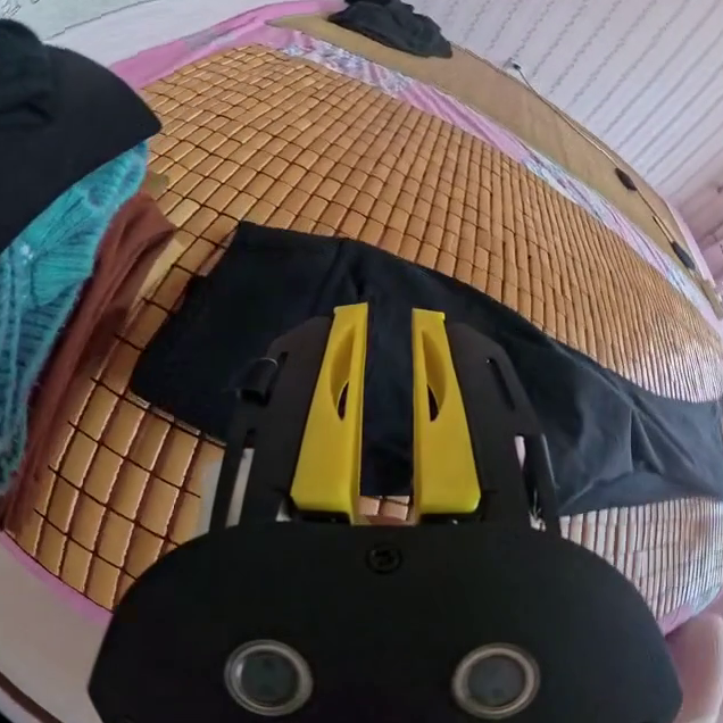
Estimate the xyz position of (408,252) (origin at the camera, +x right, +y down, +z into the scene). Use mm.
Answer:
(55, -128, 361)

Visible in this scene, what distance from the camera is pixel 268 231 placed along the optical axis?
1.003ft

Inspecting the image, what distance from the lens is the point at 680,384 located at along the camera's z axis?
19.23 inches

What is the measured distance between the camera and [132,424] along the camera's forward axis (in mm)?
217

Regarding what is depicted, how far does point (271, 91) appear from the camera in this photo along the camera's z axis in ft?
1.336

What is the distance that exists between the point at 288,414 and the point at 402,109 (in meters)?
0.676

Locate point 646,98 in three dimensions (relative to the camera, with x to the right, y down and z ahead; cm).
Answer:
(144.4, -128.6, 81.8)

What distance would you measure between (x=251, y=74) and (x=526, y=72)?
1.467 m

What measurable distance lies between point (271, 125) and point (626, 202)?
121.9 centimetres

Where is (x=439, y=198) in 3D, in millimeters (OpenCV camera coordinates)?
(113, -238, 421)

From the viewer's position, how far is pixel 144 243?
21.6cm

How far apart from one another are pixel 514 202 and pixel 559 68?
136.3 cm

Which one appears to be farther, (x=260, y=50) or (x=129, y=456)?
(x=260, y=50)

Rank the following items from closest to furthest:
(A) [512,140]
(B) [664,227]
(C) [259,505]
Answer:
(C) [259,505] < (A) [512,140] < (B) [664,227]

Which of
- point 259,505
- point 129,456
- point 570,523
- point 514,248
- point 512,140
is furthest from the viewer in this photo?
point 512,140

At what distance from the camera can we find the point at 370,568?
51 millimetres

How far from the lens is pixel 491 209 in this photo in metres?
0.456

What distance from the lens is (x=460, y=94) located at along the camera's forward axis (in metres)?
0.666

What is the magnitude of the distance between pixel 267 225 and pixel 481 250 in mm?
283

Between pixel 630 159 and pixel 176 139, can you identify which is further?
pixel 630 159

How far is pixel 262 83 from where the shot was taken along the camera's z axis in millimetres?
410

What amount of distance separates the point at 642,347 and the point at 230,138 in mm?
797

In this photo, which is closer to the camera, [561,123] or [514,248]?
[514,248]
